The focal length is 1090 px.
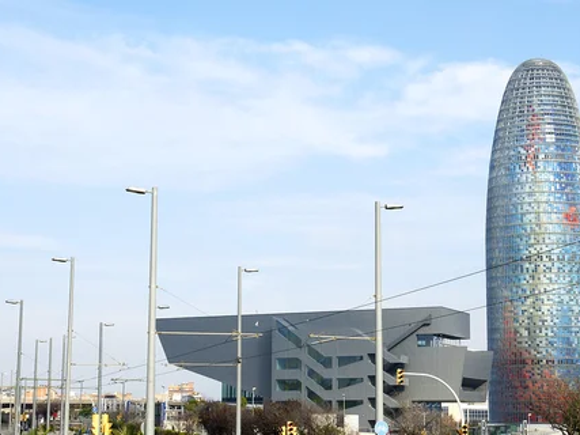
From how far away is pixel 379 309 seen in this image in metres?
36.8

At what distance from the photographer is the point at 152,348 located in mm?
34816

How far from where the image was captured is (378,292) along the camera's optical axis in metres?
36.3

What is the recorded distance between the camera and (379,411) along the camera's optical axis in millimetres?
35198

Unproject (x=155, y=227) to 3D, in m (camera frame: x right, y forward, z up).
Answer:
(-4.42, 36.00, -0.34)

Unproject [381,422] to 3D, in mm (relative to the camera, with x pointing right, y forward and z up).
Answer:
(2921, 35010, -6562)

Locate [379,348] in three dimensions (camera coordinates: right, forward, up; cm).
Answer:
(288, 3498, -420)

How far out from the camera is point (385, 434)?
35.8 m

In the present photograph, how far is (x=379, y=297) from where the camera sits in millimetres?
36103

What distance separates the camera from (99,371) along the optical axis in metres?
79.3

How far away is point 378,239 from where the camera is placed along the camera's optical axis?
120 ft

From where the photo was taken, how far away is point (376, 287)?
3620cm
